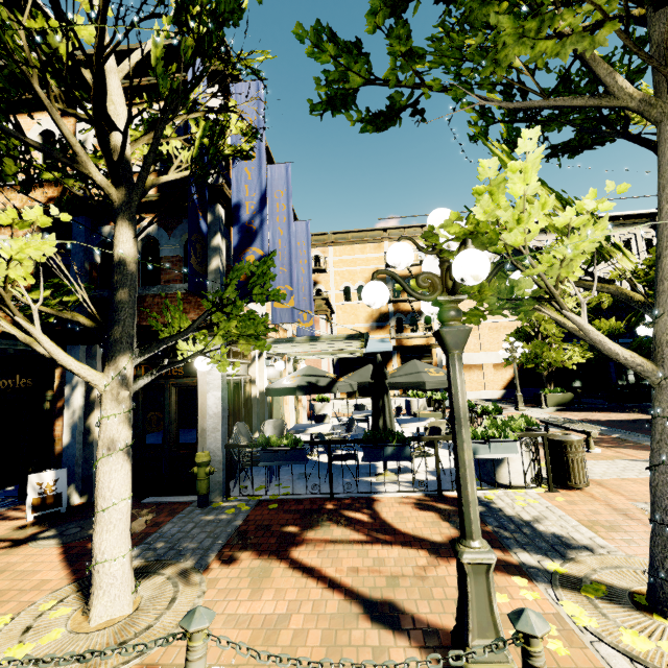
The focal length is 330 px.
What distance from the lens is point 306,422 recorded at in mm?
16297

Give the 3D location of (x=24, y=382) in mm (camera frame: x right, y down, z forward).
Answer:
(-6819, 1069, 7359)

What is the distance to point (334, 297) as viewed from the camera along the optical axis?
932 inches

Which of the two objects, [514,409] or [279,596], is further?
[514,409]

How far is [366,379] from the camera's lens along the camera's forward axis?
37.4 ft

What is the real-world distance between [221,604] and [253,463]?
146 inches

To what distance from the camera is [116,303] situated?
12.7 ft

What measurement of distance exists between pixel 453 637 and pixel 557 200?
172 inches

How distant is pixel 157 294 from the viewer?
7133mm

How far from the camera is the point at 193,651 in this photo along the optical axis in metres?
2.00

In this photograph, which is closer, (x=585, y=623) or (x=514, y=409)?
(x=585, y=623)

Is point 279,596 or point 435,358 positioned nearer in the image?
point 279,596

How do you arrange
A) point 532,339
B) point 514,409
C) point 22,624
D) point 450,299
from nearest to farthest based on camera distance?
point 450,299 → point 22,624 → point 514,409 → point 532,339

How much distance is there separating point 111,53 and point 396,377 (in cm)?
800

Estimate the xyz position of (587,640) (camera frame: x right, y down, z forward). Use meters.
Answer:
(2.08, 2.52, 2.75)

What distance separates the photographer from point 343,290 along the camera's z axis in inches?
945

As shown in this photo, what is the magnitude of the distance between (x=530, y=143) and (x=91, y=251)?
27.6 feet

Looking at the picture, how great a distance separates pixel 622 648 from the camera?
8.64 ft

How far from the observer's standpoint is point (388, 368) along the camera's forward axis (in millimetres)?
22953

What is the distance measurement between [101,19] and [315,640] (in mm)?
5956

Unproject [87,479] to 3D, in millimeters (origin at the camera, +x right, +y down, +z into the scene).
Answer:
(-5018, 2960, 6789)

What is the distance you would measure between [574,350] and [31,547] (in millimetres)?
20189

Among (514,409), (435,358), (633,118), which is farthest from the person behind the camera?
(435,358)
